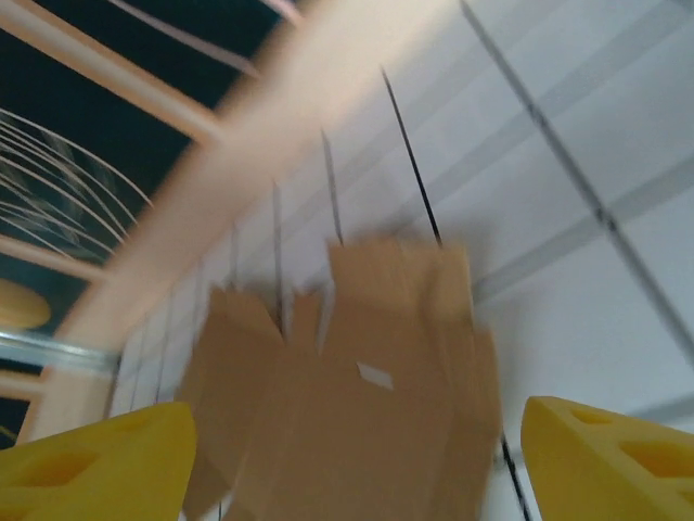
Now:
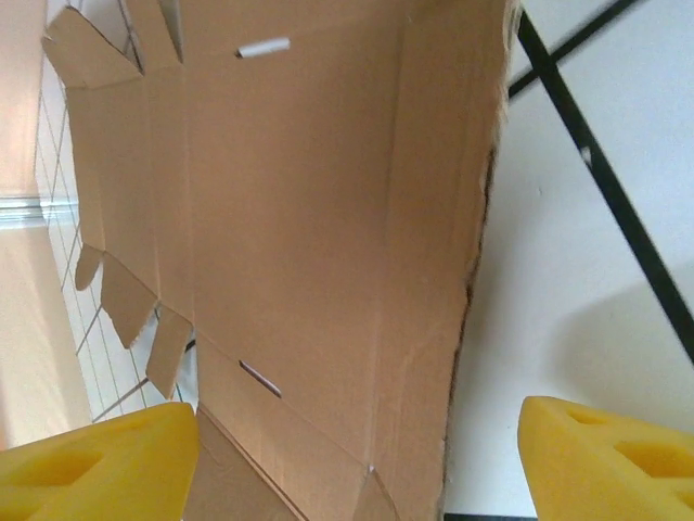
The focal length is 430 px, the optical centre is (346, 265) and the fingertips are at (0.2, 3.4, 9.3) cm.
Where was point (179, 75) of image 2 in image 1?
[312, 360]
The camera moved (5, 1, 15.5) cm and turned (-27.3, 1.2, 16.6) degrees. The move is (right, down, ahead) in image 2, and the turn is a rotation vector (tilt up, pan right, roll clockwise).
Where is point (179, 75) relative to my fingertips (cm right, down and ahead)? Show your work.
Match in image 1: (312, 360)
Lens distortion: small
With the camera's turn undone = (312, 360) rotated by (27.3, -1.2, -16.6) degrees = (301, 161)
Shift in x = 301 - 179 = 122 px
Pixels from centre = 301 - 346 = -45 px
Depth = (focal length × move right - pixels from centre × move ahead) / shift = (430 × 5 - (-45) × 15.5) / 122 = (2150 - (-697.5)) / 122 = 2847.5 / 122 = 23.3 cm
Right of the camera = (x - centre x) × depth / focal length = (179 - 346) × 23.3 / 430 = -9.0 cm
Down from the camera = (y - centre y) × depth / focal length = (75 - 265) × 23.3 / 430 = -10.3 cm
Offset = (right, down, depth) - fingertips = (-9.0, -10.3, 23.3) - (0.2, 3.4, 9.3) = (-9.2, -13.7, 14.0) cm
Would the fingertips close on that exact spot? no
